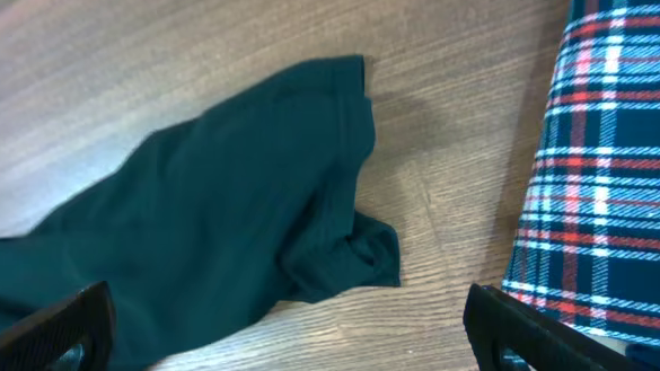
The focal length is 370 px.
Under 0.1 m from my fingertips to the dark fabric located at (219, 230)?
A) Yes B) No
Answer:
B
Under 0.083 m from my fingertips to the plaid shirt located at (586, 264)?
A) No B) Yes
Answer:
A
